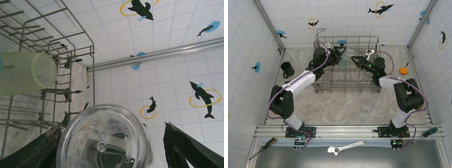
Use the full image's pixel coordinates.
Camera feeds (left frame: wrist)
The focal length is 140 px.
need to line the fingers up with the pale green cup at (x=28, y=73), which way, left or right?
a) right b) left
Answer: b
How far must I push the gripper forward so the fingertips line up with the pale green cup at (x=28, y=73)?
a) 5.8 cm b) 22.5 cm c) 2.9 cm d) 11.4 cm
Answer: d
